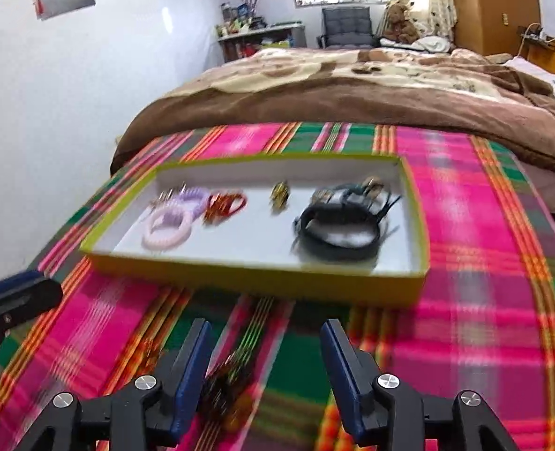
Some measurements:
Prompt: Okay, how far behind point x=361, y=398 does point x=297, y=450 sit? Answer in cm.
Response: roughly 4.4 cm

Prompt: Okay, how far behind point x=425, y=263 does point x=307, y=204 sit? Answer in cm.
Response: roughly 11.1 cm

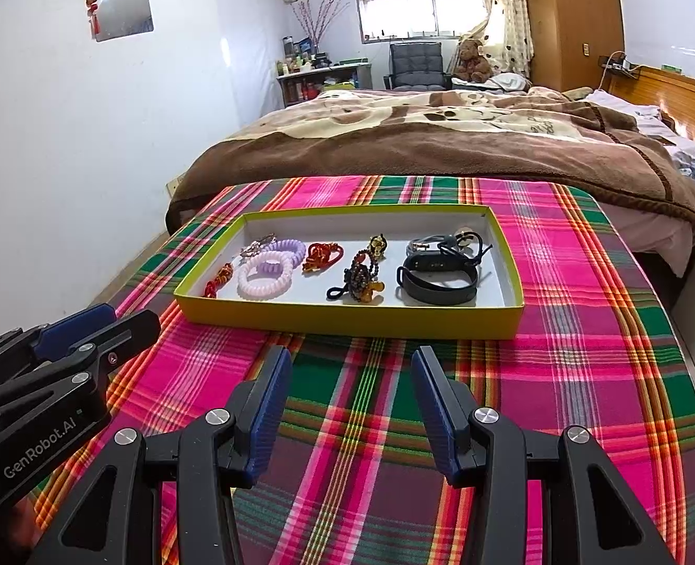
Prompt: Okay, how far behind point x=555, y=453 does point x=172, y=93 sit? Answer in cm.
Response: roughly 131.0 cm

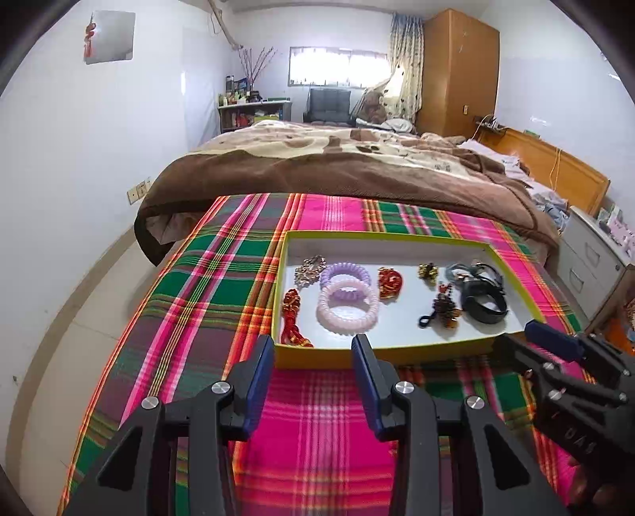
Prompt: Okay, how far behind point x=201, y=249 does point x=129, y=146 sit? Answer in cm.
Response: roughly 73.4 cm

